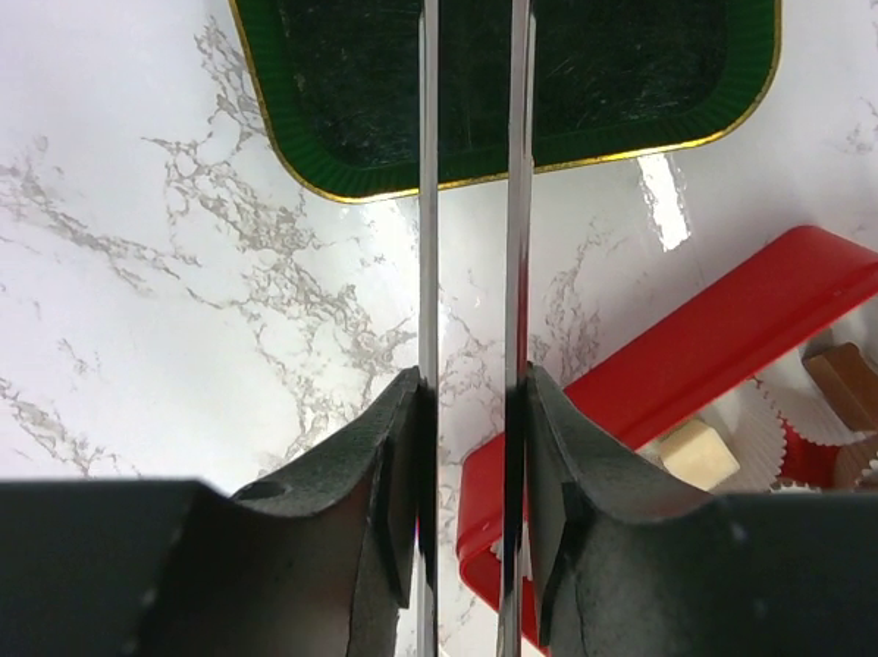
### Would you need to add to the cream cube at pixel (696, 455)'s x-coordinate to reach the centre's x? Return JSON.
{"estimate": "no"}

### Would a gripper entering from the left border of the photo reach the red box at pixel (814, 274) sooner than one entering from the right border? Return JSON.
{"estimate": "no"}

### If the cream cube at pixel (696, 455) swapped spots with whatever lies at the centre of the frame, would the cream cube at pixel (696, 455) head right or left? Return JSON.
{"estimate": "left"}

